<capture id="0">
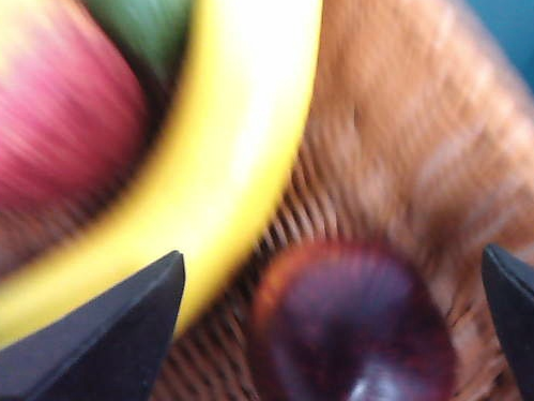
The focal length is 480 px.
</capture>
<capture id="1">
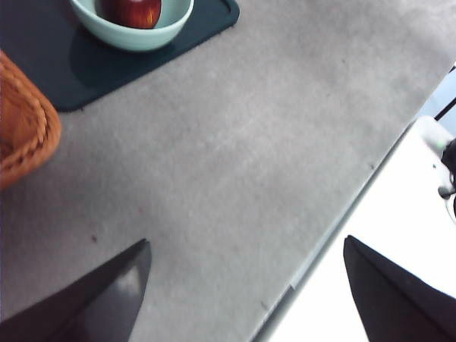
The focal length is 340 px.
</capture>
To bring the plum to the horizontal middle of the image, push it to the right.
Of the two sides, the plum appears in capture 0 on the right.
